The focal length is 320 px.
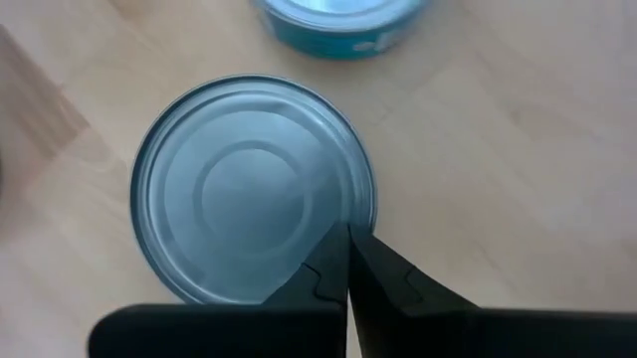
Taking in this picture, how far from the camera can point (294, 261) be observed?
0.117 m

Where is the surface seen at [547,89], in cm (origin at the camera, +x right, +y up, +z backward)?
(9.5, 3.9, -13.3)

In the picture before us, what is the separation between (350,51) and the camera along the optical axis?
12.4 cm

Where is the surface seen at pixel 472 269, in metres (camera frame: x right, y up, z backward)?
(0.067, -0.039, -0.141)

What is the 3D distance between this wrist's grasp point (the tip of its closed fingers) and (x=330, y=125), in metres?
0.039

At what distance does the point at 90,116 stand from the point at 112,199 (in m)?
0.039

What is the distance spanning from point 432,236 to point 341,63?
84mm

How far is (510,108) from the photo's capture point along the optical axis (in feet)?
0.441

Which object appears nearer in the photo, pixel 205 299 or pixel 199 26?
pixel 205 299

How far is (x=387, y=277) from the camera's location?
6.9 centimetres

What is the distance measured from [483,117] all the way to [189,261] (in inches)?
5.15

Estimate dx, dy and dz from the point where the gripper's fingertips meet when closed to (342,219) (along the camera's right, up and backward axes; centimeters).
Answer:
(-0.3, 0.5, -0.6)

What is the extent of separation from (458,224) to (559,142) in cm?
5.4

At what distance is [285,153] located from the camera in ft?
0.379

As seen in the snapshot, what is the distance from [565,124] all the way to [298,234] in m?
0.121

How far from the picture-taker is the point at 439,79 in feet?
0.443

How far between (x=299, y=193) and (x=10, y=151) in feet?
0.460

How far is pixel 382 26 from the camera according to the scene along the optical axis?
0.107 metres

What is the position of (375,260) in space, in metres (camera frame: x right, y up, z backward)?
(0.013, -0.019, -0.078)

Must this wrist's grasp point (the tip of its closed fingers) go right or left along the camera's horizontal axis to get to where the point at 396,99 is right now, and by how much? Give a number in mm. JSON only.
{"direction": "right", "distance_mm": 22}

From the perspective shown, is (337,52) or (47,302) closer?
(337,52)

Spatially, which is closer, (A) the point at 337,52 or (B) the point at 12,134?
(A) the point at 337,52

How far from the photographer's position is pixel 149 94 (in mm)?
142

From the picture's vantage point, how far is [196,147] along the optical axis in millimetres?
116

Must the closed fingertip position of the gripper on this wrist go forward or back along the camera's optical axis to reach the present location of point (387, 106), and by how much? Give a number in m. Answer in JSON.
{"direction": "forward", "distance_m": 0.028}
